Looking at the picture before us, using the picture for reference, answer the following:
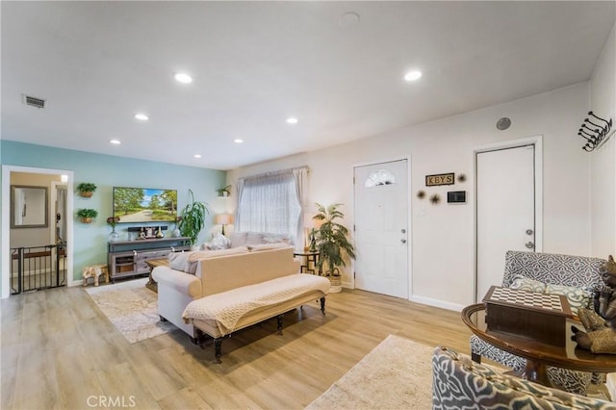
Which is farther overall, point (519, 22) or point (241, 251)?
point (241, 251)

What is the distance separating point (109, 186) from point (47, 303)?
2417 mm

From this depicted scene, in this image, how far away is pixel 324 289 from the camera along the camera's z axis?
3295mm

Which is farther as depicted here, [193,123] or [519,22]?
[193,123]

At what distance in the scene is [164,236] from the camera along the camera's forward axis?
241 inches

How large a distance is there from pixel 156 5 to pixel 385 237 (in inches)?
150

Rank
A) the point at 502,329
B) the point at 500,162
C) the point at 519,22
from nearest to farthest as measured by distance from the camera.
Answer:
1. the point at 502,329
2. the point at 519,22
3. the point at 500,162

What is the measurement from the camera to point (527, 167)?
2.98 m

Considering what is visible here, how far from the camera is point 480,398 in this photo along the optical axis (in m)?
0.67

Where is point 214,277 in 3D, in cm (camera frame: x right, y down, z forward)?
(-96, 75, 267)

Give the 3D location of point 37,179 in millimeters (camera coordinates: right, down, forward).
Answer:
(-6185, -582, 5934)

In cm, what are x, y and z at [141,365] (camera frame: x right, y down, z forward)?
(-146, 140, 228)

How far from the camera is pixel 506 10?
1.65 metres

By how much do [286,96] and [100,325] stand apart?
3.45m

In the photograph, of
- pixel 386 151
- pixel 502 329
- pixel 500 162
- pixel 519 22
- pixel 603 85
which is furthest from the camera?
pixel 386 151

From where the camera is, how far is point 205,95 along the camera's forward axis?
9.09ft

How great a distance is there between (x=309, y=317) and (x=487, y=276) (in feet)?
7.53

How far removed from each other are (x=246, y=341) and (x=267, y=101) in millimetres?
2609

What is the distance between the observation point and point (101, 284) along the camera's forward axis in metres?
5.02

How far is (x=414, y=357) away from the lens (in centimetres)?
235

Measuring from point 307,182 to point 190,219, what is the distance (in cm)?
324

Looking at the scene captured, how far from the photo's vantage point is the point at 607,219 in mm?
2061

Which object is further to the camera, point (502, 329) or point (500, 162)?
point (500, 162)
